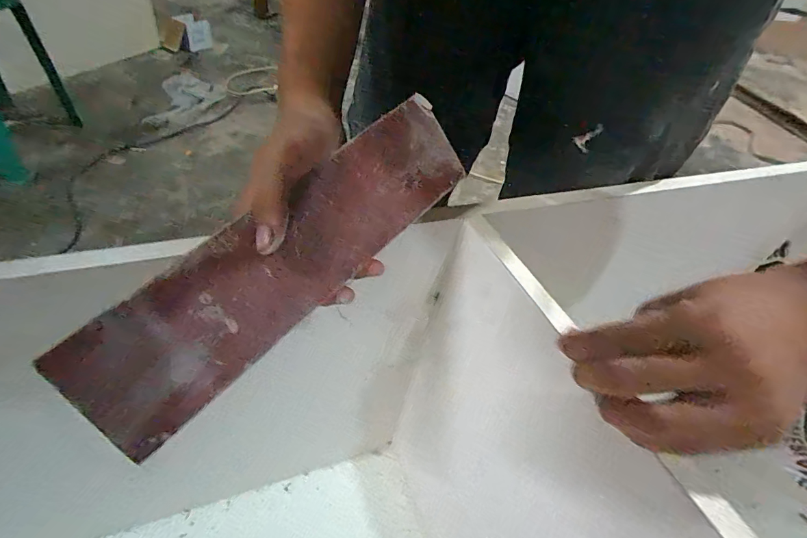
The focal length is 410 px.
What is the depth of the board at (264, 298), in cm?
26.6
